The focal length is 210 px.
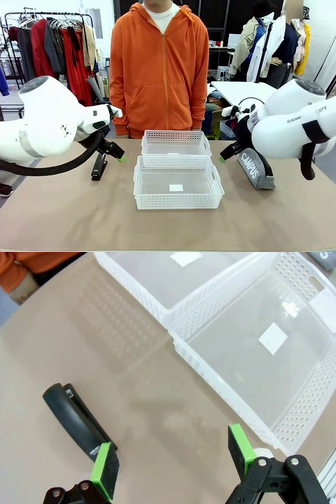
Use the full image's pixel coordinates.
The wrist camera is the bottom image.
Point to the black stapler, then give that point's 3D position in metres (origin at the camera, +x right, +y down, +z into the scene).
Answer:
[76, 424], at (-0.110, 0.056, 0.229)

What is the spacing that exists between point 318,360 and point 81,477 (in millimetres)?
434

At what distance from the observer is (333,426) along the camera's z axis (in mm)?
283

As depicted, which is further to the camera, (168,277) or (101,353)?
(168,277)

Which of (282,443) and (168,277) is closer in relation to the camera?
(282,443)

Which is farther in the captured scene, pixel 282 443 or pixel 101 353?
pixel 101 353

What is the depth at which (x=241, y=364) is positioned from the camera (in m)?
0.30

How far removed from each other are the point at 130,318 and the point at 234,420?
21.8 centimetres

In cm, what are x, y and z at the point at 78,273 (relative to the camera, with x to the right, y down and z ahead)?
(-16.5, -19.5, 32.5)

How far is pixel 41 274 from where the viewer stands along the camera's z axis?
411 mm

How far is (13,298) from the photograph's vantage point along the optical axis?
0.40 m

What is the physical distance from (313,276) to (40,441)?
53.3 cm

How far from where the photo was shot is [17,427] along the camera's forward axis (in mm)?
268

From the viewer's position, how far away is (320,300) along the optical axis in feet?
0.96

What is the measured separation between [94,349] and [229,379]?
0.667 feet

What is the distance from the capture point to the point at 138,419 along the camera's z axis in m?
0.28

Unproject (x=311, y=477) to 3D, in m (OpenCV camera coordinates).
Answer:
(0.067, 0.046, 0.073)

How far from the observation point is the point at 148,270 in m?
0.33
